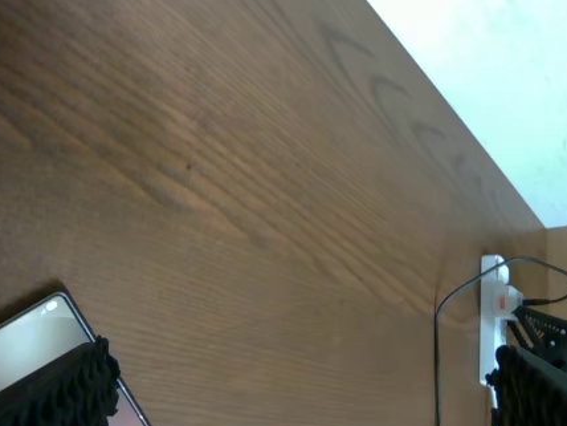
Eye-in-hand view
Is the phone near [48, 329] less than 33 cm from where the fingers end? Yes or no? yes
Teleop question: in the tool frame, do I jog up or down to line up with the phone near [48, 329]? down
